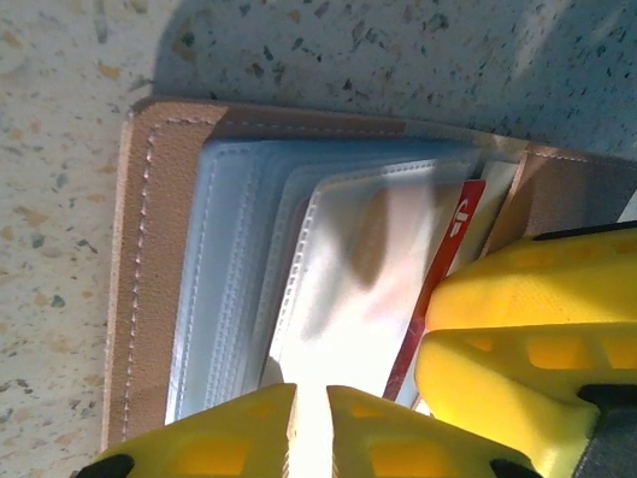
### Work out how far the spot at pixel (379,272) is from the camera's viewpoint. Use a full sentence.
Along the camera's viewing axis, the spot at pixel (379,272) is 106 mm out.

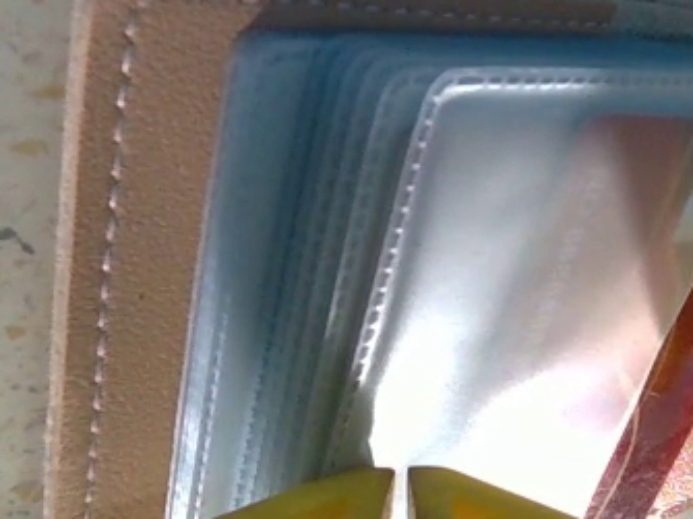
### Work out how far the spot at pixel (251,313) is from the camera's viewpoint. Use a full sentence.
Along the camera's viewing axis, the spot at pixel (251,313) is 80 mm out.

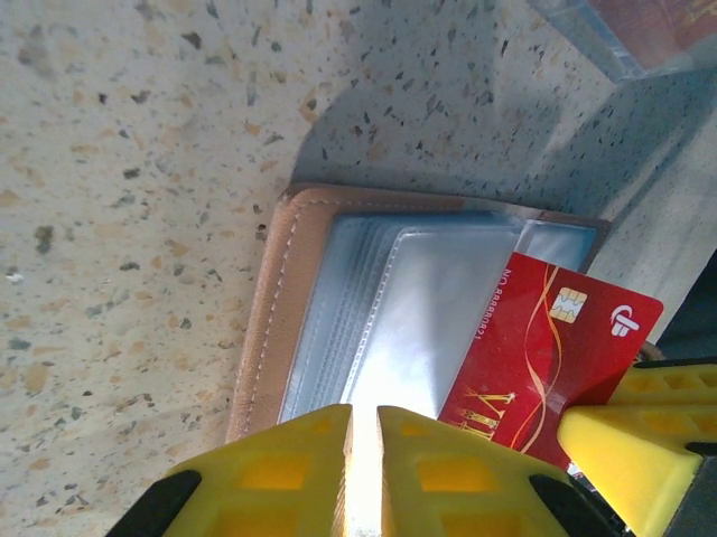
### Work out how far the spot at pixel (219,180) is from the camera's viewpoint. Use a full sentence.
Along the camera's viewing axis, the spot at pixel (219,180) is 75 mm out.

